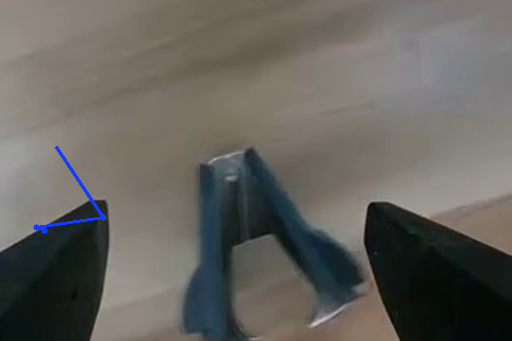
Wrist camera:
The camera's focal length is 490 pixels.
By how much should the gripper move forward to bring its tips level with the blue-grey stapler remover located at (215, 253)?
1.1 inches.

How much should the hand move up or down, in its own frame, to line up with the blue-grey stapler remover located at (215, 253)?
0.9 inches down.

